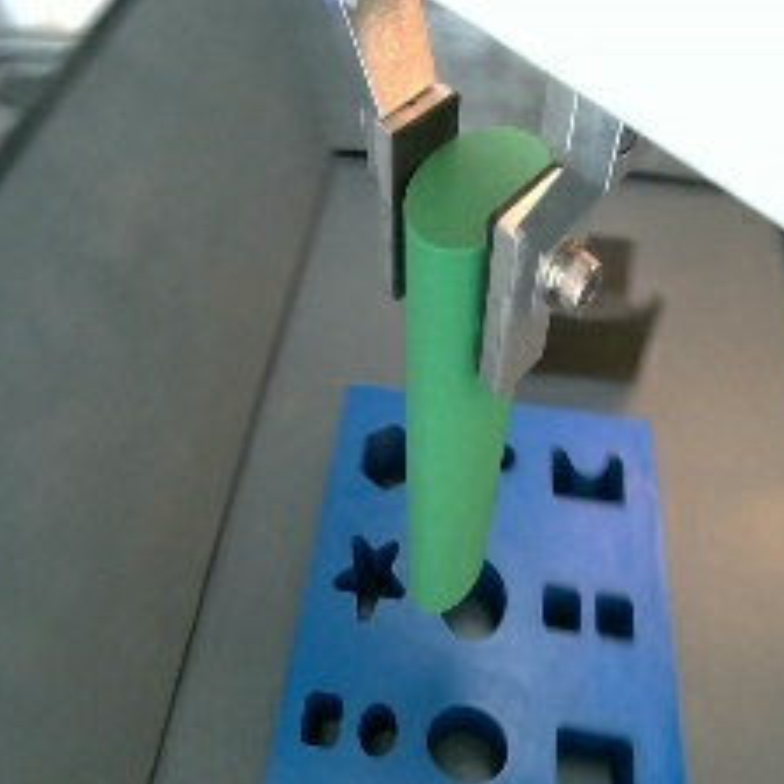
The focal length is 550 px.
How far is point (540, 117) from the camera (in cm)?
60.9
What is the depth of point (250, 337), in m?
0.484
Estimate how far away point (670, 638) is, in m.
0.332
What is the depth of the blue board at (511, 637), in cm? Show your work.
Physical size ≈ 22.5 cm
Opposite edges: (301, 614), (670, 656)
Size in the image = √((670 − 301)² + (656 − 614)²) = 371 px
Depth = focal length × physical size / size in the image = 550 × 22.5 / 371 = 33.4 cm
